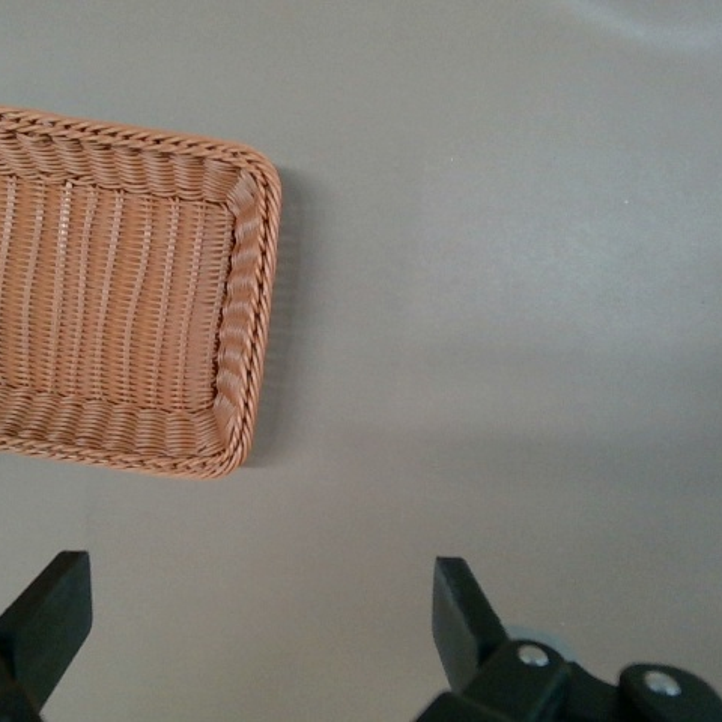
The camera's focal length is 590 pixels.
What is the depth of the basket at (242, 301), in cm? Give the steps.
Physical size ≈ 24.4 cm
Opposite edges: (7, 449), (54, 117)
Apparent size = sqrt((54 - 7)^2 + (449 - 117)^2) = 335 px
Distance from the camera = focal length * physical size / apparent size = 590 * 24.4 / 335 = 43.0 cm
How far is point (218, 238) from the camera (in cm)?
46.6
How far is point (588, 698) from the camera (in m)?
0.100
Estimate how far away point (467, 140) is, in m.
0.469
